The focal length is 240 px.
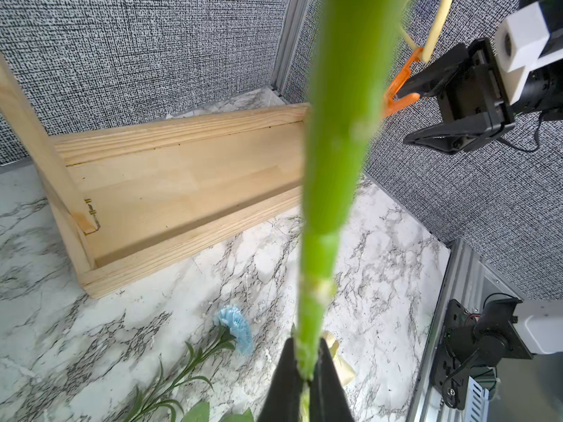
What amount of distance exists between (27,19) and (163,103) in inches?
8.38

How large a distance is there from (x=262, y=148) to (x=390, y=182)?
390mm

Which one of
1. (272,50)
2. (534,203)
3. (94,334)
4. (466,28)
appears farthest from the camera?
(272,50)

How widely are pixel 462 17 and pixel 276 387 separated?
64.5cm

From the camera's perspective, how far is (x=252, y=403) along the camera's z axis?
0.32m

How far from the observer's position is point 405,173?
642 mm

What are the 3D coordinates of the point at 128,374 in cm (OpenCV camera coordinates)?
(-18.6, 18.7, 30.1)

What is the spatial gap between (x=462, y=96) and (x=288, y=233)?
334 millimetres

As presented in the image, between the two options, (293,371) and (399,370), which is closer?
(293,371)

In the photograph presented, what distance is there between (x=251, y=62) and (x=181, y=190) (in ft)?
1.32

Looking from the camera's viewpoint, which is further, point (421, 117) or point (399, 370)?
point (421, 117)

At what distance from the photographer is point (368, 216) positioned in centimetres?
56.5

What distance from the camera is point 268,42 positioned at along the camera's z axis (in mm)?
640

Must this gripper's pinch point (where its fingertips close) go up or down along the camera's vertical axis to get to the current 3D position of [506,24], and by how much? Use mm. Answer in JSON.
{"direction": "up", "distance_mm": 189}

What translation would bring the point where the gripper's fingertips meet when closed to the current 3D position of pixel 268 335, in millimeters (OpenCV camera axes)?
(-27, 130, 273)

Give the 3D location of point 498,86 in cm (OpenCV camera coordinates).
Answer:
(22.0, -11.9, 22.2)

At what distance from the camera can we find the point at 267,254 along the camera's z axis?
43.7 centimetres

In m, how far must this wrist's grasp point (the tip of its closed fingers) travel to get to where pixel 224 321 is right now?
0.25

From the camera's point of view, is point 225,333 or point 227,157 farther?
point 227,157

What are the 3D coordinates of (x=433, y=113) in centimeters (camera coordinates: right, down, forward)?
(36.3, -21.7, 53.5)

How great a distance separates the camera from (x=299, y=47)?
0.67 meters

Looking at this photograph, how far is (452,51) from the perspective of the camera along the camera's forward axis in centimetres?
23.8

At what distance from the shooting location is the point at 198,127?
498 millimetres

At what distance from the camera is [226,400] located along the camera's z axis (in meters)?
0.31

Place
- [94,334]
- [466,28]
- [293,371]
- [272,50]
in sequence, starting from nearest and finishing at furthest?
[293,371] < [94,334] < [466,28] < [272,50]

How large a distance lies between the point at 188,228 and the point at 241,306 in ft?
0.50

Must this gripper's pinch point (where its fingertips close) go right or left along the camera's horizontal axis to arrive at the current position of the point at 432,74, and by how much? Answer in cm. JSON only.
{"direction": "right", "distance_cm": 16.2}
